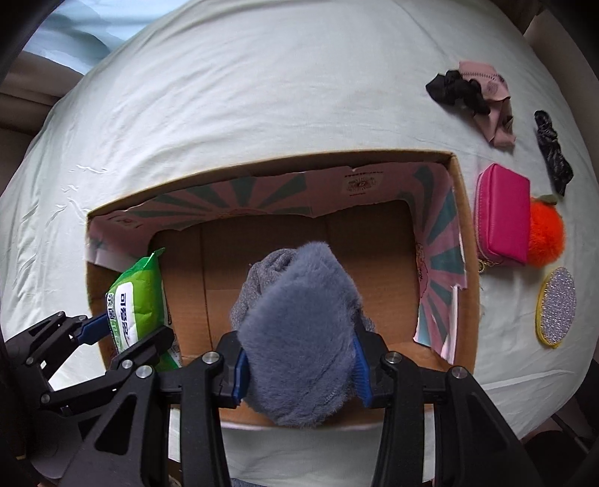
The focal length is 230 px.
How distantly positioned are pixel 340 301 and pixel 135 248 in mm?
220

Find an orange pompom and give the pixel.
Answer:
(547,236)

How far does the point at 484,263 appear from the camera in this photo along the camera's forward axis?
0.168 metres

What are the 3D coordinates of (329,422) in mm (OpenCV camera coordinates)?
(17, 99, 109)

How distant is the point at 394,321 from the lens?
0.181m

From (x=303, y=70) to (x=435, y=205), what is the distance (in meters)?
0.207

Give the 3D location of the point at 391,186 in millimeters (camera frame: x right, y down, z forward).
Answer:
(64, -47, 147)

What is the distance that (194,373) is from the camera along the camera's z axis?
6.5 cm

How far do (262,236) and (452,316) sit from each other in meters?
0.161

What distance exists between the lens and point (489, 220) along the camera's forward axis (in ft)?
0.497

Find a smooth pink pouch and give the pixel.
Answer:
[504,214]

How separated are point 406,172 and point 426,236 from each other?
0.186 feet

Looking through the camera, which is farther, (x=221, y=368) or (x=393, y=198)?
(x=393, y=198)

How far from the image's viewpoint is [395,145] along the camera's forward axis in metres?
0.187

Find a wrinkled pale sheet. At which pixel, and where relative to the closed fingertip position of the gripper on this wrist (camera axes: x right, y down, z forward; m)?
(262, 93), offset (-0.043, -0.213, 0.077)

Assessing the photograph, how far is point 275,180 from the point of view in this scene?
0.427ft

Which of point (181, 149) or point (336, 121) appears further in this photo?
point (181, 149)

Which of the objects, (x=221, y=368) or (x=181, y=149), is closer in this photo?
(x=221, y=368)

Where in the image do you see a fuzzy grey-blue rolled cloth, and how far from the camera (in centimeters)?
[299,336], 8.6 centimeters

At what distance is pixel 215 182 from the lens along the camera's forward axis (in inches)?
5.10

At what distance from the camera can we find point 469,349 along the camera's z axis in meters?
0.099
